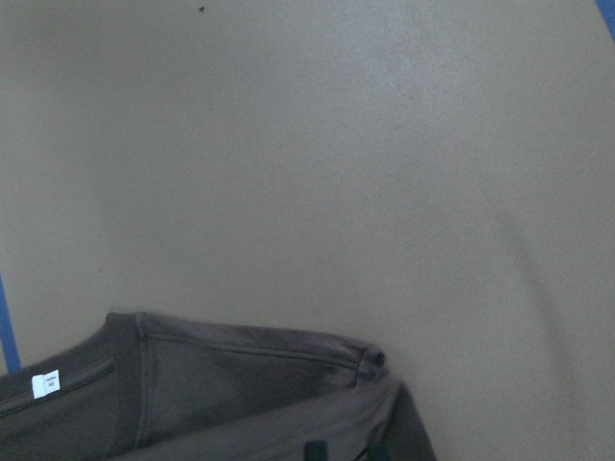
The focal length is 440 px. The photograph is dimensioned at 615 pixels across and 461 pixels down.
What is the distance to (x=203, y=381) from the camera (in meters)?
0.25

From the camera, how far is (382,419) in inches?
9.06

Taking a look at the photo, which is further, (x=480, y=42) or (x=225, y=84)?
(x=225, y=84)

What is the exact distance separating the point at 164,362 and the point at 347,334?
0.352 ft

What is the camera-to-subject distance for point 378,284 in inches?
9.57

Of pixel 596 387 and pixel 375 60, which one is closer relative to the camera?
pixel 596 387

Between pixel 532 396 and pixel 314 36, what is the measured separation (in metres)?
0.23

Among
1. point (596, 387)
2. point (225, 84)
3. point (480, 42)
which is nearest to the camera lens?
point (596, 387)

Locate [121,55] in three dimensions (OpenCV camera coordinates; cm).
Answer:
(-12.1, -11.3, 28.7)

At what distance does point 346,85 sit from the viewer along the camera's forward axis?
25.9 centimetres

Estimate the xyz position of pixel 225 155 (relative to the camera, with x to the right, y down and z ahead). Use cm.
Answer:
(-5.0, -4.4, 26.6)

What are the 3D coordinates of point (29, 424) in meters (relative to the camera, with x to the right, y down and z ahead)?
(-0.170, 0.119, 0.269)

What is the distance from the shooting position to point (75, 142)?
0.29 meters

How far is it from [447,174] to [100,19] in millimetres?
245

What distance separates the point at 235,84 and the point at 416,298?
164 mm

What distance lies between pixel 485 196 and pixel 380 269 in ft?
0.23

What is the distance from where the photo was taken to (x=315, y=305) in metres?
0.25

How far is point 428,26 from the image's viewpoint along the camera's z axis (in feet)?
0.83

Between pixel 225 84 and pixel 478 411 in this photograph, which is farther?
pixel 225 84

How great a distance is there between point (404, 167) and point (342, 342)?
4.02 inches

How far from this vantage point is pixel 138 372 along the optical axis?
0.26 m

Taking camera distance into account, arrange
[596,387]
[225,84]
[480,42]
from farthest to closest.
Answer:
[225,84]
[480,42]
[596,387]

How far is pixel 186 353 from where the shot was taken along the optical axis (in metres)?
0.26
